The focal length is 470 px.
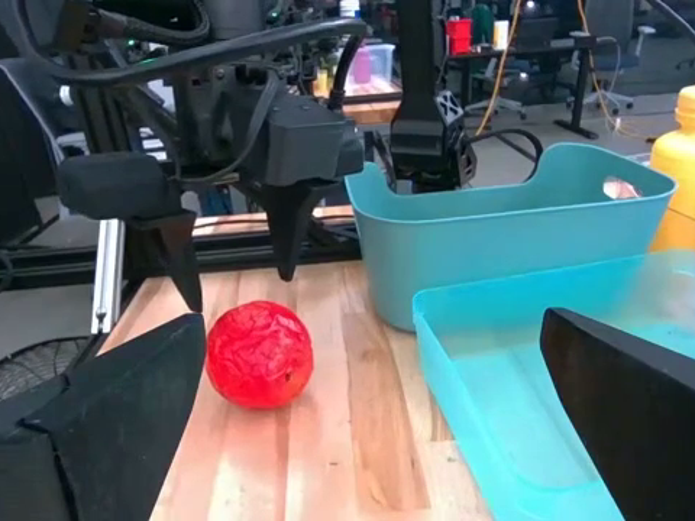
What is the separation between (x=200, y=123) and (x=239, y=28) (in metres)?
0.055

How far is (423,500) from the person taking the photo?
0.930 ft

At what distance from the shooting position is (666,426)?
0.241 feet

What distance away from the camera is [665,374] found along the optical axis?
7.3cm

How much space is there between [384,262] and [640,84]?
217.19 inches

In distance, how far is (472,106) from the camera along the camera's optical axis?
160.69 inches

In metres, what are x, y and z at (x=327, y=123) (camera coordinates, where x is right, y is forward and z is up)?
(-0.010, 0.238, 0.069)

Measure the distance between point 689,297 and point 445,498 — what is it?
28.8 cm

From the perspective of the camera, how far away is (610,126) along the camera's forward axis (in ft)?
13.321

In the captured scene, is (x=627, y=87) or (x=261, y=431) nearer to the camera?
(x=261, y=431)

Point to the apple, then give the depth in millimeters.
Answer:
(259, 352), 323 millimeters

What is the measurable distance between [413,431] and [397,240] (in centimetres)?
14.1

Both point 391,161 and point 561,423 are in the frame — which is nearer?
point 561,423

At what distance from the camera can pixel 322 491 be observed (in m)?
0.294

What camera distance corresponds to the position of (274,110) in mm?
239

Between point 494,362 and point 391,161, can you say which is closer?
point 494,362

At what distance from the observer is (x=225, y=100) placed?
0.824 ft

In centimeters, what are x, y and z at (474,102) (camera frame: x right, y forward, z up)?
(112.9, 420.1, 141.8)
